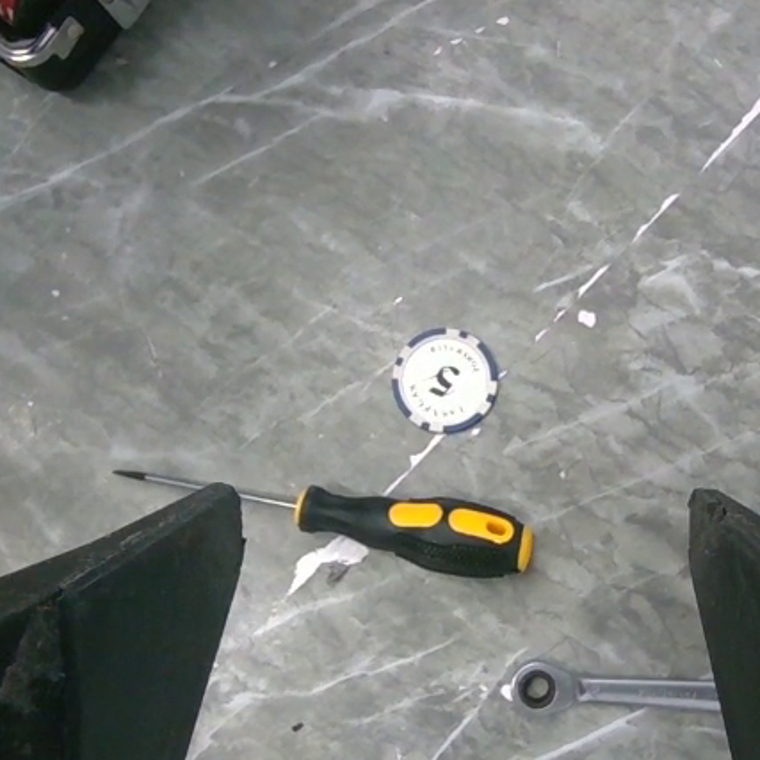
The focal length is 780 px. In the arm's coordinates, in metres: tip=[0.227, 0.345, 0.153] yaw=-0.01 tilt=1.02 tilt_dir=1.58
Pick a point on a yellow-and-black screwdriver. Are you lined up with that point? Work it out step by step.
Yellow-and-black screwdriver: at (463, 540)
Going straight down, the gripper lands at: (491, 513)
Gap right in the image ≈ -0.010 m
Gap up in the image ≈ -0.009 m
Image right, in the arm's axes = (cos(yaw), sin(yaw)) = (cos(-0.01), sin(-0.01)) = (1.000, -0.010)
Image up, in the arm's axes = (-sin(yaw), cos(yaw)) = (0.010, 1.000)
Move = gap right · image right + gap up · image up = -0.010 · (1.000, -0.010) + (-0.009) · (0.010, 1.000) = (-0.010, -0.009) m
Target = tip + move = (0.227, 0.345) + (-0.010, -0.009) = (0.217, 0.336) m
Distance to move = √((-0.010)² + (-0.009)²) = 0.013 m
Lined up (within 0.02 m)? 0.013 < 0.02, so yes
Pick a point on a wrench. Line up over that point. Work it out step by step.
Wrench: at (547, 687)
Going straight down, the gripper lands at: (491, 513)
Gap right in the image ≈ 0.019 m
Gap up in the image ≈ -0.063 m
Image right, in the arm's axes = (cos(yaw), sin(yaw)) = (cos(-0.01), sin(-0.01)) = (1.000, -0.010)
Image up, in the arm's axes = (-sin(yaw), cos(yaw)) = (0.010, 1.000)
Move = gap right · image right + gap up · image up = 0.019 · (1.000, -0.010) + (-0.063) · (0.010, 1.000) = (0.018, -0.063) m
Target = tip + move = (0.227, 0.345) + (0.018, -0.063) = (0.245, 0.282) m
Distance to move = √(0.018² + (-0.063)²) = 0.066 m
Lined up to begin with (within 0.02 m)? 0.066 ≥ 0.02, so no
